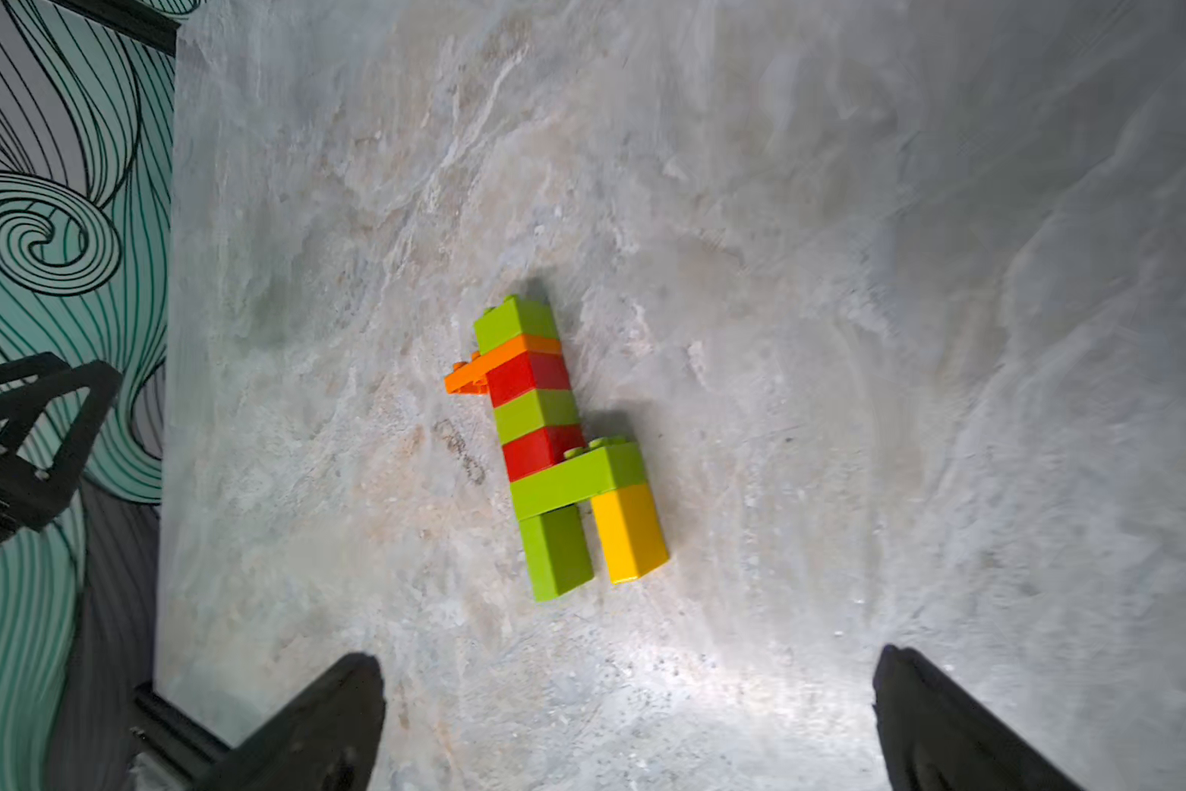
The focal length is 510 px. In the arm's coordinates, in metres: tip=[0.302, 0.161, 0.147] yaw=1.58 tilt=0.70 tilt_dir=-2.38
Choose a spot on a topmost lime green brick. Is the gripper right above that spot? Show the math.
Topmost lime green brick: at (521, 317)
Spot straight below the gripper: (790, 520)
Gap right in the picture: about -0.131 m
Gap up in the picture: about 0.087 m
Picture right, in the arm's axes = (cos(yaw), sin(yaw)) = (cos(1.58), sin(1.58)) = (-0.009, 1.000)
Picture up, in the arm's axes = (-sin(yaw), cos(yaw)) = (-1.000, -0.009)
Move = gap right * picture right + gap up * picture up = -0.131 * (-0.009, 1.000) + 0.087 * (-1.000, -0.009) = (-0.086, -0.132) m
Target = tip + move = (0.302, 0.161) + (-0.086, -0.132) = (0.216, 0.029) m
Length of the move = sqrt((-0.086)^2 + (-0.132)^2) = 0.158 m
Lined up (within 0.02 m)? 0.158 >= 0.02, so no
